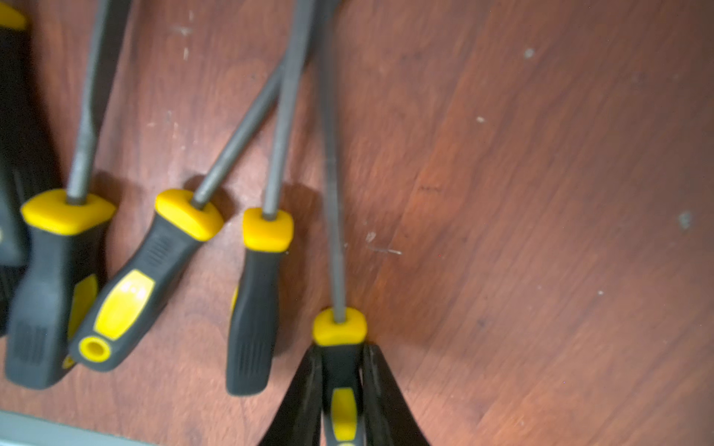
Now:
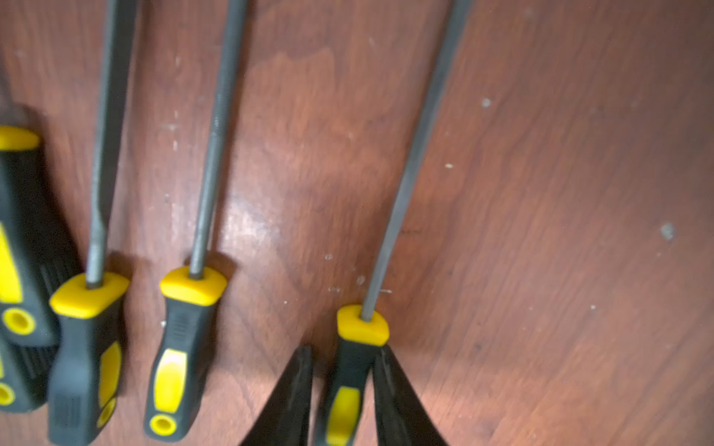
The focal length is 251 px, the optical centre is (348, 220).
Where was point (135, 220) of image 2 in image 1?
[129, 137]
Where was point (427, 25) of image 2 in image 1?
out of view
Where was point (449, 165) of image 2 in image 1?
[480, 119]
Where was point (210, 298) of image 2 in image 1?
[205, 233]
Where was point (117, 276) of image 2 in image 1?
[102, 200]
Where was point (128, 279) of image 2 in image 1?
[115, 205]
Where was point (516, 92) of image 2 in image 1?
[561, 45]
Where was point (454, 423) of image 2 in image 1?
[445, 403]
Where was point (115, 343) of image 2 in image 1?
[92, 276]
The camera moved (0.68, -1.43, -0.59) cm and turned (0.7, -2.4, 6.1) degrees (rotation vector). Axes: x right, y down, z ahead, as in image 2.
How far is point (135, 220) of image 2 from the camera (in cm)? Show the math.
Match in image 1: (129, 137)
Lens distortion: small
Corrected for the turn = (129, 137) rotated by (-0.7, 2.4, -6.1) degrees = (141, 165)
Disparity in y = 165 - 220 = -55 px
Pixels from centre = 165 - 220 = -55 px
Depth = (focal length * move down - pixels from centre * move ahead) / disparity = (251 * (-1.43) - (-55) * (-0.59)) / (-55) = (-358.93 - 32.45) / (-55) = -391.38 / (-55) = 7.1 cm
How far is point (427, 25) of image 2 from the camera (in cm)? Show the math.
Match in image 1: out of view, so can't triangulate
Depth by eye ~ 6.4 cm
